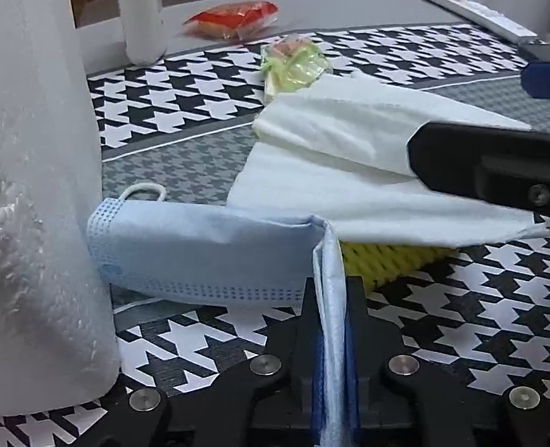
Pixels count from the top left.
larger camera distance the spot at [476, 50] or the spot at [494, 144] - the spot at [476, 50]
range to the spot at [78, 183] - 14.6 cm
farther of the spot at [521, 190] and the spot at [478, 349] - the spot at [478, 349]
